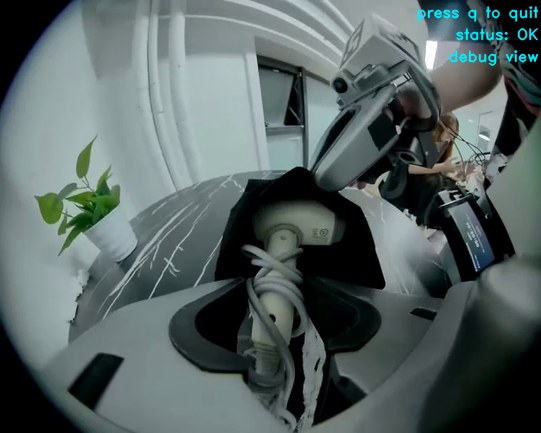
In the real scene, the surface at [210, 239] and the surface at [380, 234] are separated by 295mm, point to point.
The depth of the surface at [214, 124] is 697mm.
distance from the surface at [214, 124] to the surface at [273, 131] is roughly 809mm
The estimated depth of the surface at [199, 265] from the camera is 166mm.
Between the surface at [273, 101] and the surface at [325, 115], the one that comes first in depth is the surface at [273, 101].
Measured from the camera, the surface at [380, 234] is 178mm away.
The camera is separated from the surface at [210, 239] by 211mm.
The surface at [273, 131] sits 1302mm from the camera.
